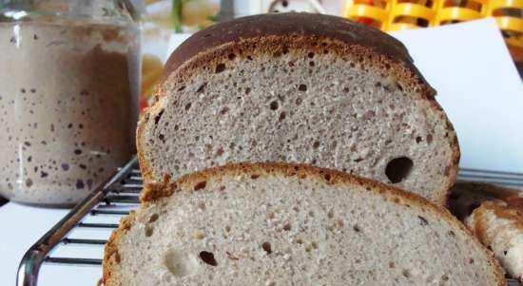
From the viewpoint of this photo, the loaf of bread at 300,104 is 0.37 meters away.
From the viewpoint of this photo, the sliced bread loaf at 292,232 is 0.31 meters away.
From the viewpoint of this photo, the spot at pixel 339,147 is 0.37 meters away.
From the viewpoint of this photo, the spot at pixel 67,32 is 0.40 meters away.
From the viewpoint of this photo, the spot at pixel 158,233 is 0.31 meters away.
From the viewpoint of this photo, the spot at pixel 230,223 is 0.31 meters away.
